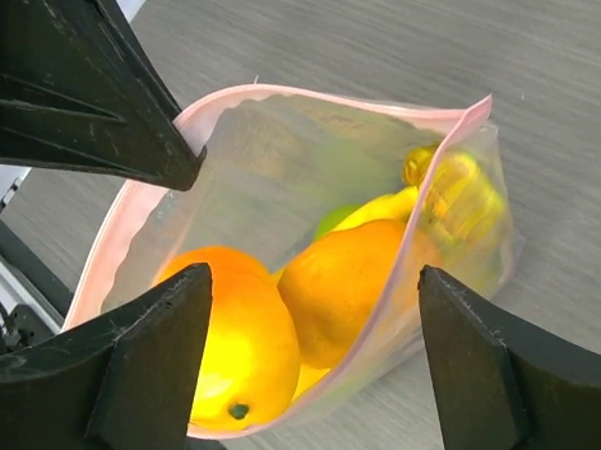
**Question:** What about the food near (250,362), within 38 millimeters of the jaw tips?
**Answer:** Nope.

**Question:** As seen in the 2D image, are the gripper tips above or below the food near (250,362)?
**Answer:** Above.

